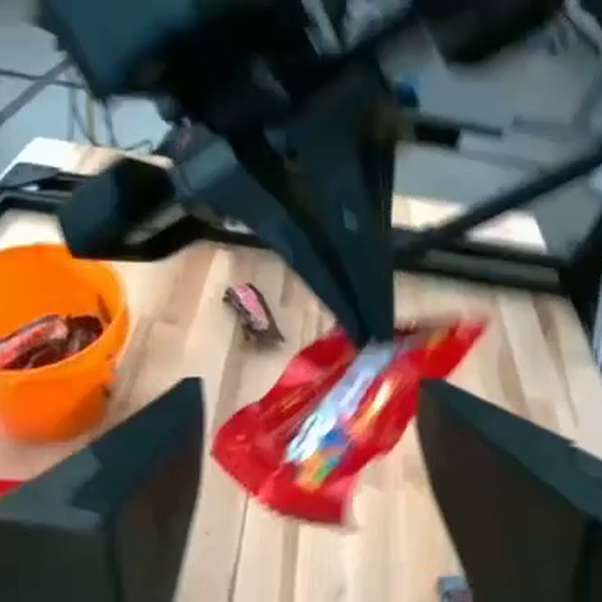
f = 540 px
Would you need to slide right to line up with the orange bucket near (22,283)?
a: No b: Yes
a
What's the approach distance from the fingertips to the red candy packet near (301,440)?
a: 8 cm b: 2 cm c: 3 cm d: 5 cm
d
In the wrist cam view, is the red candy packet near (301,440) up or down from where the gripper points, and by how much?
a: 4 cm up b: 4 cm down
b
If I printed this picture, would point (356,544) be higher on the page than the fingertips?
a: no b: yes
a
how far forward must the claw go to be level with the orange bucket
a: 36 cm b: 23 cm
a
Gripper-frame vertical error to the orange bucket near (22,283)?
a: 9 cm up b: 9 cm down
b
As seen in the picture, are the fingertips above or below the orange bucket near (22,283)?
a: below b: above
a
